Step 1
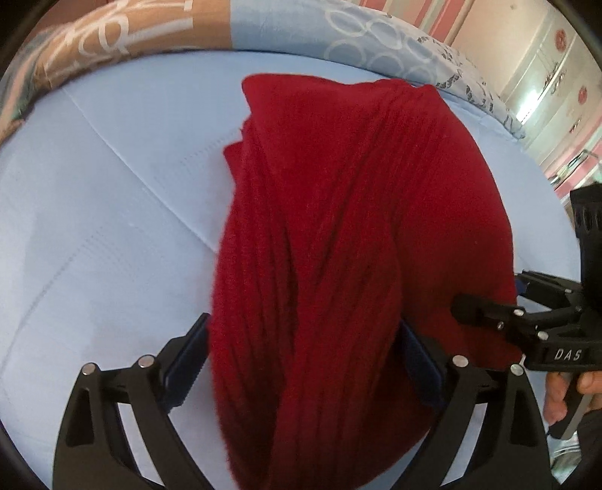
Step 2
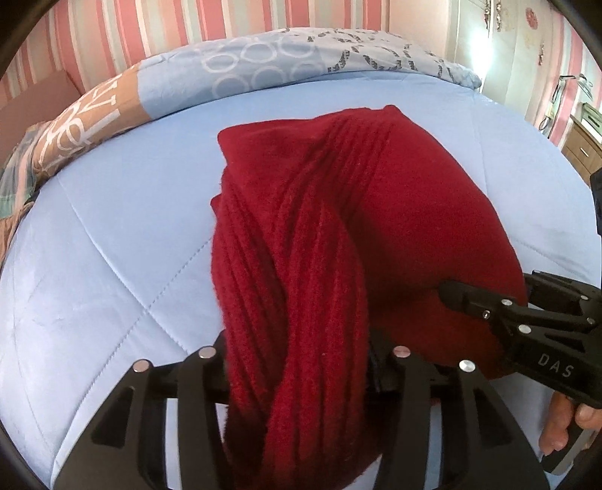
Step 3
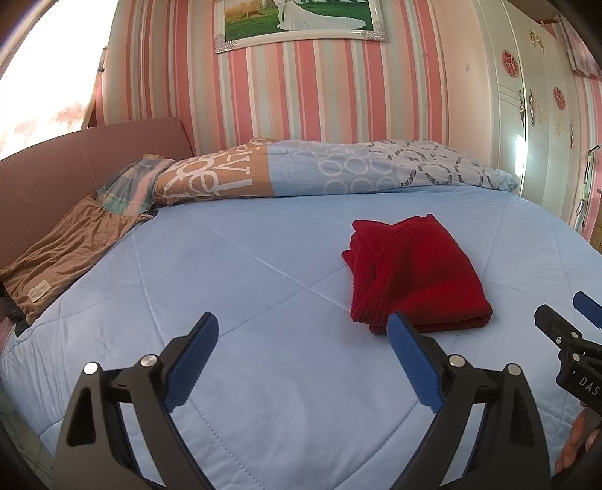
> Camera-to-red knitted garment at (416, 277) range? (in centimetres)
30.9
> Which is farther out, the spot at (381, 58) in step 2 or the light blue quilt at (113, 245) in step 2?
spot at (381, 58) in step 2
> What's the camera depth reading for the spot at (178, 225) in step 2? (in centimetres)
21.9
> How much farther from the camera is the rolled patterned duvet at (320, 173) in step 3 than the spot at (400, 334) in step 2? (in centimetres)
72.7
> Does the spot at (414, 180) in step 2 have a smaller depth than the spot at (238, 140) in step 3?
Yes
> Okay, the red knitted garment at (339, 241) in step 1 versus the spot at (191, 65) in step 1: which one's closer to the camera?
red knitted garment at (339, 241) in step 1
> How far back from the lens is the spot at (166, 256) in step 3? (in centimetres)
53.3
